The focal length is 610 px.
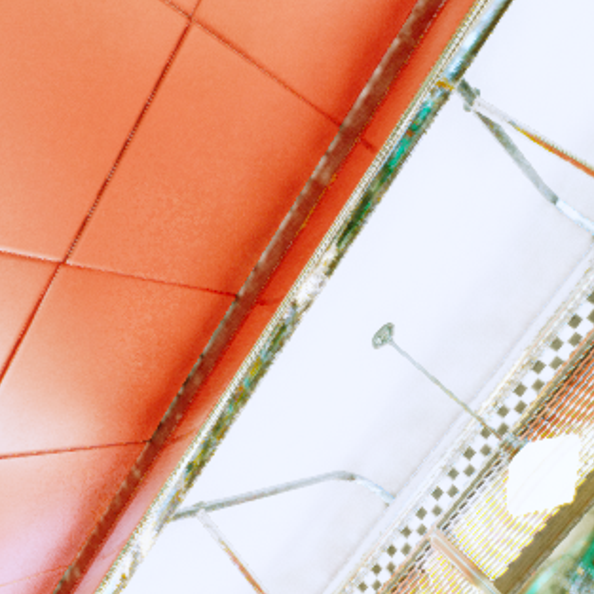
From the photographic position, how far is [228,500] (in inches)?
110

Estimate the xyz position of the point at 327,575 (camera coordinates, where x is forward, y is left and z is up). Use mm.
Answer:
(3866, -208, -1842)

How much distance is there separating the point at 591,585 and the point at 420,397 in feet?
4.58

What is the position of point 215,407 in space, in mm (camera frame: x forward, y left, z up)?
(2124, 271, -388)

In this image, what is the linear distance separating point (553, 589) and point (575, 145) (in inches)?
95.8

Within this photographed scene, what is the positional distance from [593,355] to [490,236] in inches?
36.3

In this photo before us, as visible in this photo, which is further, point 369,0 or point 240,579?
point 240,579

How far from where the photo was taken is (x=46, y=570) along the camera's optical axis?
2.40 metres

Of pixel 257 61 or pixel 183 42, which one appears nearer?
pixel 183 42

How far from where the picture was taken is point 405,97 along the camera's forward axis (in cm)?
184

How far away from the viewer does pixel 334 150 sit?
6.57 feet

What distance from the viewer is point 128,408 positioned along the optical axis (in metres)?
2.14

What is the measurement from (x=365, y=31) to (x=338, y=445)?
7.27 ft

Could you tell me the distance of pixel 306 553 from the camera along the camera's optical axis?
3862mm

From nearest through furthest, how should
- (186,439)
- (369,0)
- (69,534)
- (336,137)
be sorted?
(369,0), (336,137), (186,439), (69,534)

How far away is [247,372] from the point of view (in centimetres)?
209

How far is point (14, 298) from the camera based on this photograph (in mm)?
1610

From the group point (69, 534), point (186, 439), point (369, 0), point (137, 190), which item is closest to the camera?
point (137, 190)

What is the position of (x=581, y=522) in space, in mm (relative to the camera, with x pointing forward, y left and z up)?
(3133, -1590, -1264)

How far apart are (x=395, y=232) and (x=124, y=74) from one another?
123 centimetres

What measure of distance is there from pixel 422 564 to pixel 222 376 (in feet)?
7.38

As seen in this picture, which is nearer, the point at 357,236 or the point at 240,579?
the point at 357,236

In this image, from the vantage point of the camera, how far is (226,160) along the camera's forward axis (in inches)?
69.6
